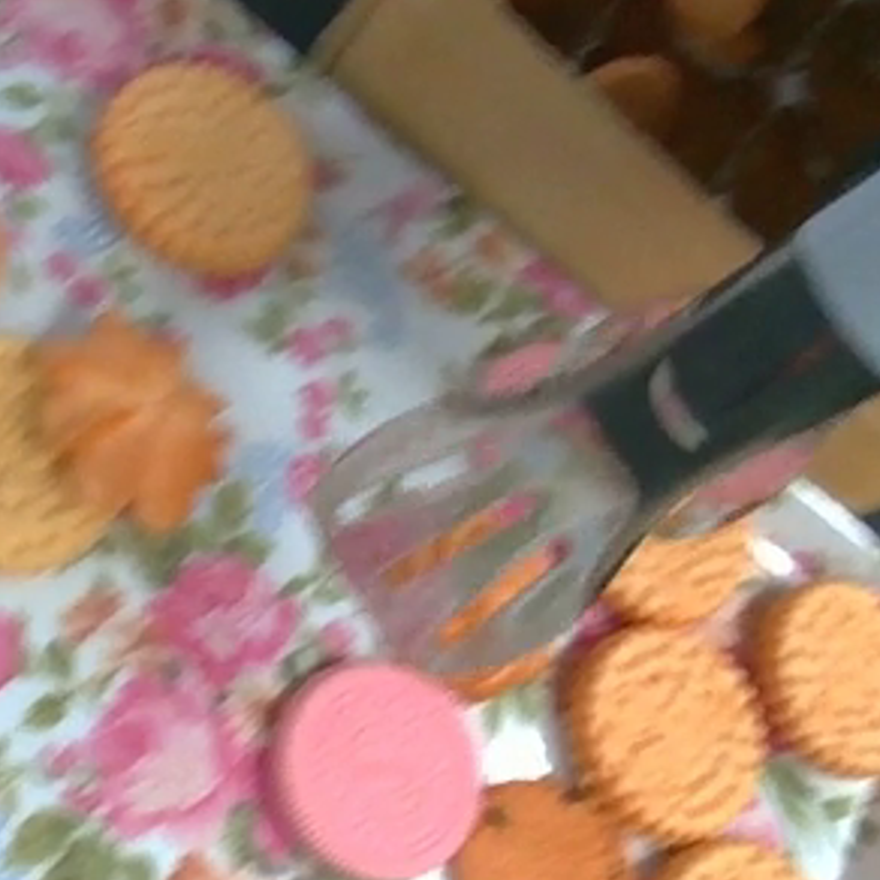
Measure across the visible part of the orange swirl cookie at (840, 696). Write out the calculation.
Actual span ≈ 4.7 cm
Edges: (840, 583), (840, 776)
Apparent span = 776 - 583 = 193 px
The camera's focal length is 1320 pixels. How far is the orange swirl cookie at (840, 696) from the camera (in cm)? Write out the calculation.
Depth = focal length * actual span / apparent span = 1320 * 4.7 / 193 = 32.1 cm
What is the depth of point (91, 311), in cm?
27.1
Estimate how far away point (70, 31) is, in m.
0.287
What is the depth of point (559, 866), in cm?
27.2
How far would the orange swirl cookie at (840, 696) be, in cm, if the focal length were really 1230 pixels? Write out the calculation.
Depth = focal length * actual span / apparent span = 1230 * 4.7 / 193 = 30.0 cm
